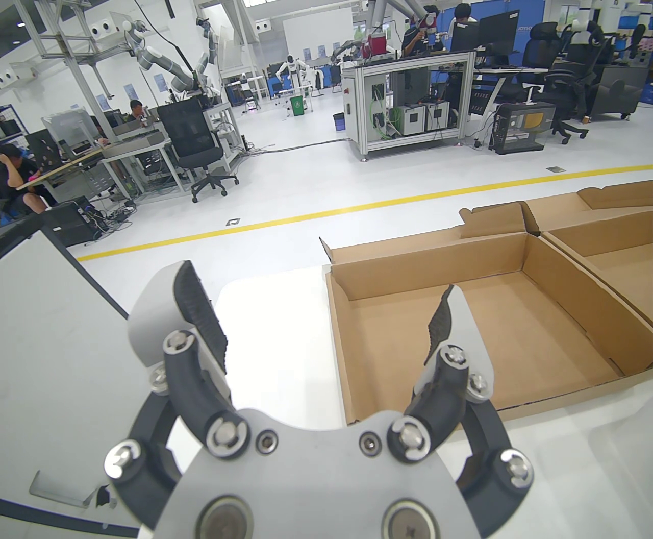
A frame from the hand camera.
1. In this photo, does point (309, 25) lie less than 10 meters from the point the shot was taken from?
Yes
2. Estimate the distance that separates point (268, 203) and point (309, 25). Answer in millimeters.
Roughly 5143 millimeters
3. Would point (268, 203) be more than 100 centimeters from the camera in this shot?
Yes
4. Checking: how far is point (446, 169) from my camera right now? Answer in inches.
Roughly 91.7 inches
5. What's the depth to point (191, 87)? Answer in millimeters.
Roughly 2898 millimeters
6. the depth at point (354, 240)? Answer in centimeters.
Roughly 174.9 centimeters
